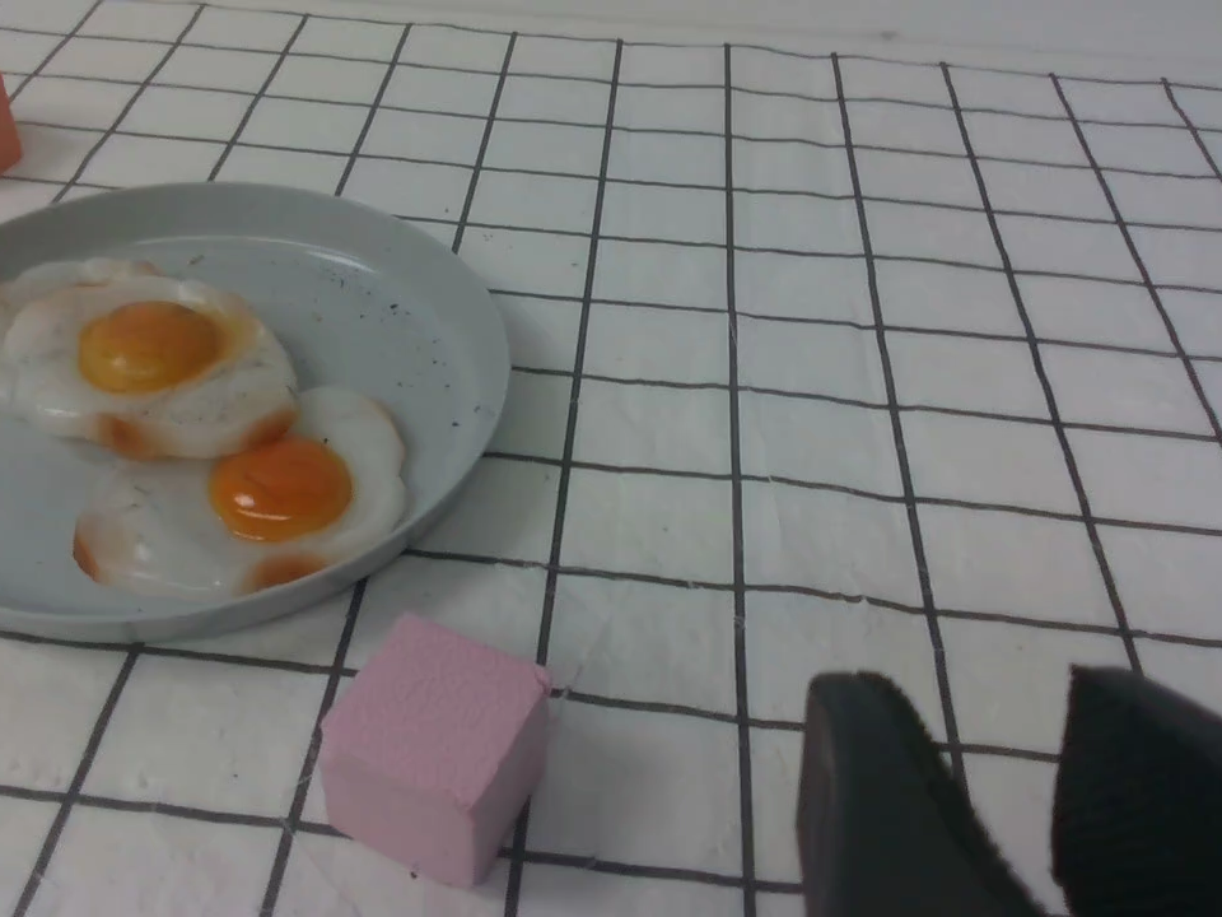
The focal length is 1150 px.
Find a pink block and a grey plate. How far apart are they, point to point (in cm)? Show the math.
Pink block: pixel (437, 745), depth ≈ 22.1 cm
Grey plate: pixel (429, 319), depth ≈ 36.8 cm
Difference across the image ≈ 10.3 cm
Depth difference = 36.8 - 22.1 = 14.7 cm
Total distance = √(difference across the image² + depth difference²) = √(10.3² + 14.7²) = 17.9 cm
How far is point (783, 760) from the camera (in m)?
0.26
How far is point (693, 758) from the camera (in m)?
0.26
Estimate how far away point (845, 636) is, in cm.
28.5
